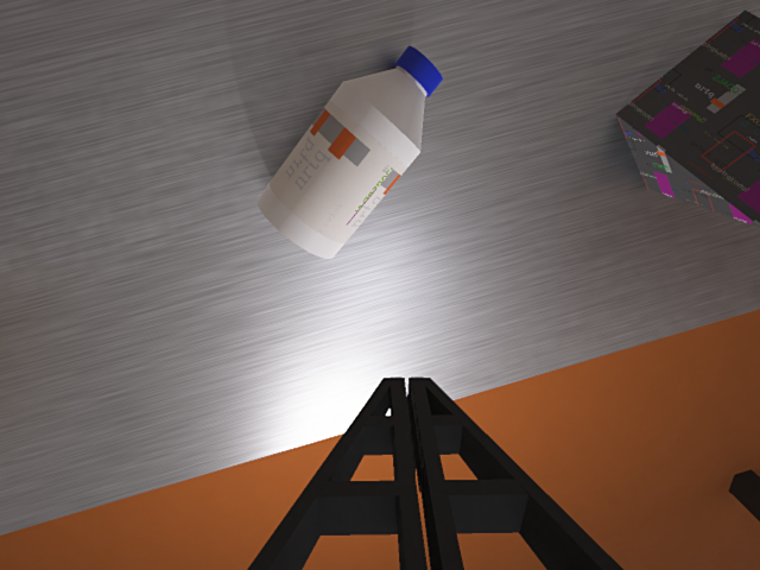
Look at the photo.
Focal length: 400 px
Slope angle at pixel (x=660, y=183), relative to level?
90°
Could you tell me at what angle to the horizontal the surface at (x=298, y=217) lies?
17°
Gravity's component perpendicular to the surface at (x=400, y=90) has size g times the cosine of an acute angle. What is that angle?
40°
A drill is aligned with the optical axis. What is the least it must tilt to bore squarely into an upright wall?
60°
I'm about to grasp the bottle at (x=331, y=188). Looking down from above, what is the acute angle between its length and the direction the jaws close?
50°
